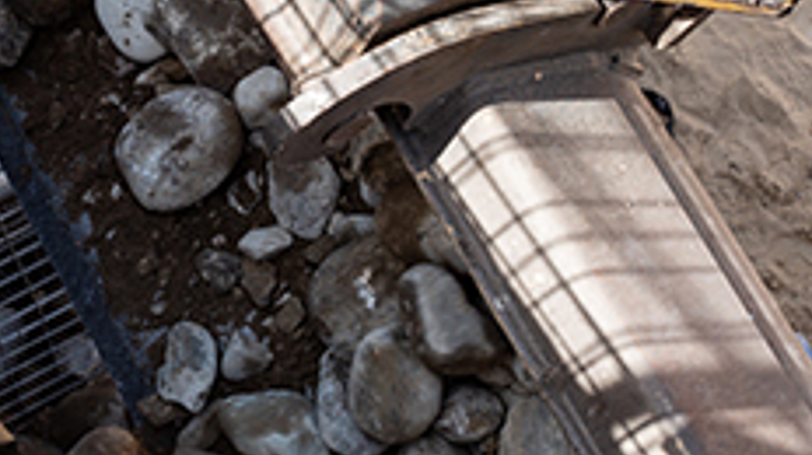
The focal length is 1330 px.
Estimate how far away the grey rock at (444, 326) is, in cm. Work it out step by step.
Edge pixels: (407, 269), (484, 372)
Actual span ≈ 37.7 cm
Span in pixels = √((484 − 407)² + (372 − 269)²) = 129 px
Depth = focal length × actual span ÷ span in pixels = 1330 × 37.7 ÷ 129 = 388.7 cm
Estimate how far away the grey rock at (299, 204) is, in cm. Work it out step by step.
Edge pixels: (309, 160), (309, 241)
Actual span ≈ 26.5 cm
Span in pixels = 241 − 160 = 81 px
Depth = focal length × actual span ÷ span in pixels = 1330 × 26.5 ÷ 81 = 435.1 cm
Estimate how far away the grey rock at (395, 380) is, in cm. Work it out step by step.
Edge pixels: (392, 330), (392, 446)
Actual span ≈ 34.3 cm
Span in pixels = 446 − 330 = 116 px
Depth = focal length × actual span ÷ span in pixels = 1330 × 34.3 ÷ 116 = 393.3 cm
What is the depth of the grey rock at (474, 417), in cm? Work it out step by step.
Edge pixels: (439, 414), (505, 414)
Actual span ≈ 19.3 cm
Span in pixels = 505 − 439 = 66 px
Depth = focal length × actual span ÷ span in pixels = 1330 × 19.3 ÷ 66 = 388.9 cm
